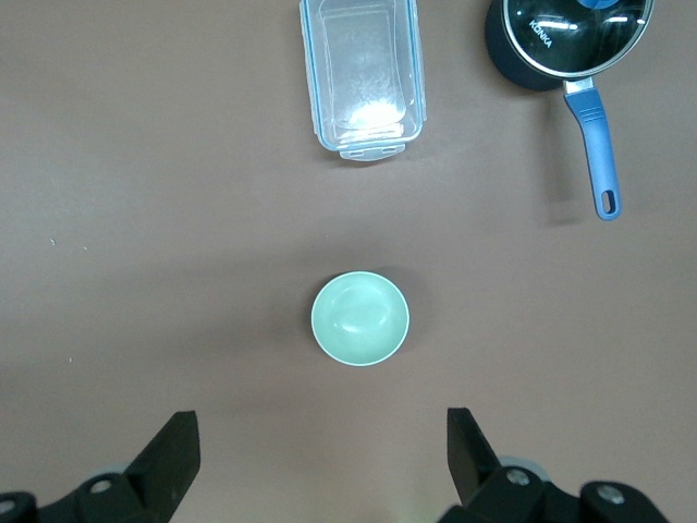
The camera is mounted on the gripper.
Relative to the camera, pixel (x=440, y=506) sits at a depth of 0.674 m.
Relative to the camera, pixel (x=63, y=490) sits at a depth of 0.680 m.
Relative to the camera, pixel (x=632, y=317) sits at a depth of 0.618 m.
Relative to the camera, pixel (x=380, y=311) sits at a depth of 0.617 m.
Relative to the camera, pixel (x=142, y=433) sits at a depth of 0.661 m.
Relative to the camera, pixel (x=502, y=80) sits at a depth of 0.566 m.
